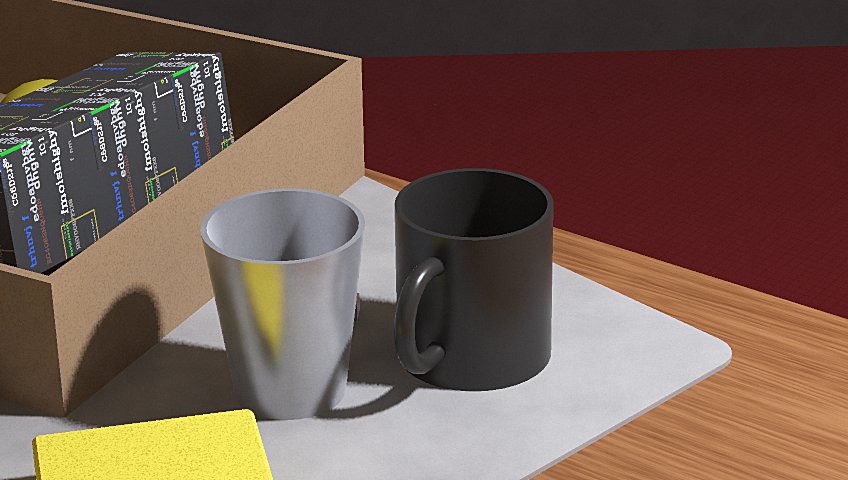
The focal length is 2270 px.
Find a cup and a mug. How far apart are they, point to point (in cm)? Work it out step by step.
Cup: pixel (286, 301), depth ≈ 106.7 cm
Mug: pixel (473, 284), depth ≈ 110.1 cm
Gap across the image ≈ 8.9 cm
Depth gap = 110.1 - 106.7 = 3.4 cm
Distance = √(gap across the image² + depth gap²) = √(8.9² + 3.4²) = 9.5 cm
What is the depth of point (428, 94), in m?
3.54
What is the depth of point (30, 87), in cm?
129.6
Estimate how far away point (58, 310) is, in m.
1.09
